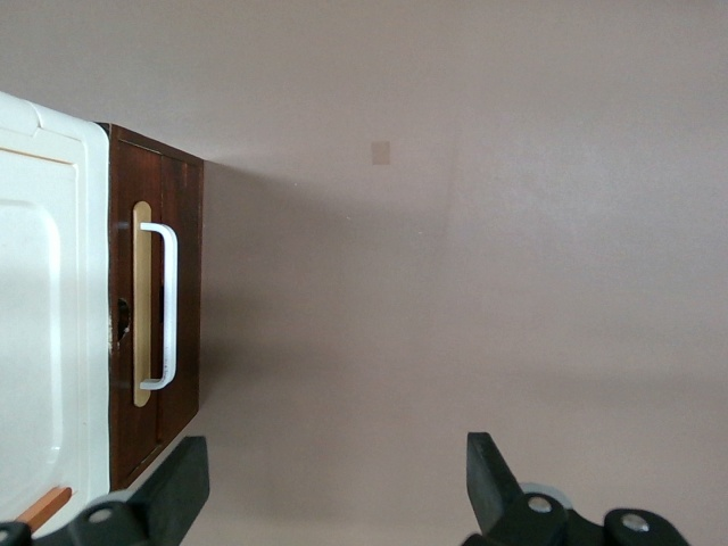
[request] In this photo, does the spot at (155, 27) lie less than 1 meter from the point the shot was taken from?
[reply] Yes
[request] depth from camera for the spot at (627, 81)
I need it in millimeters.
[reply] 552 millimeters
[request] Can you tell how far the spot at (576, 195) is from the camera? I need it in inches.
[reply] 23 inches
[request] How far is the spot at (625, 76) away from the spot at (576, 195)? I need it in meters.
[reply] 0.16 meters
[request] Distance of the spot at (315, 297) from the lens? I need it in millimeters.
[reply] 594 millimeters
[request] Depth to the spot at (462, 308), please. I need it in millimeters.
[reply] 595 millimeters
